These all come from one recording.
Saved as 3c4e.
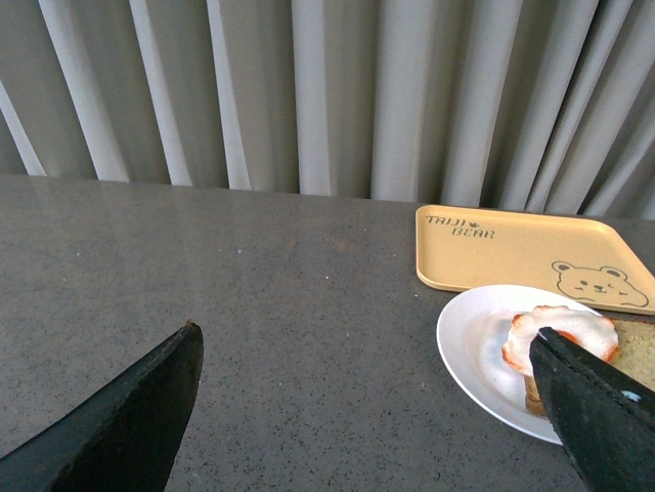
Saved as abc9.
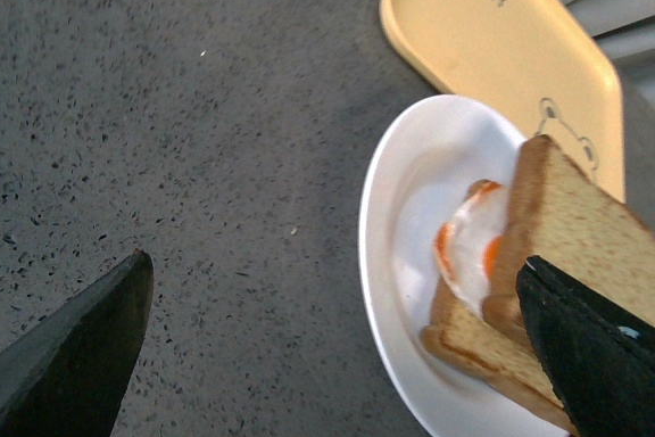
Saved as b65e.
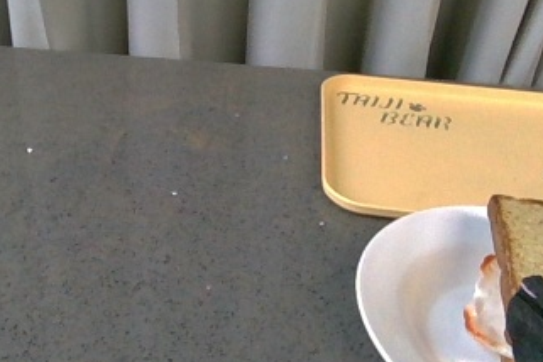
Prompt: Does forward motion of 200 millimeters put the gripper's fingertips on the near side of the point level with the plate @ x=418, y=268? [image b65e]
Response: Yes

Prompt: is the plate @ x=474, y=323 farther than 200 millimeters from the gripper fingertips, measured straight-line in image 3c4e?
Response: Yes

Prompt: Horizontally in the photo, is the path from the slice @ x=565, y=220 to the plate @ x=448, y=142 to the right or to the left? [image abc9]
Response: Left

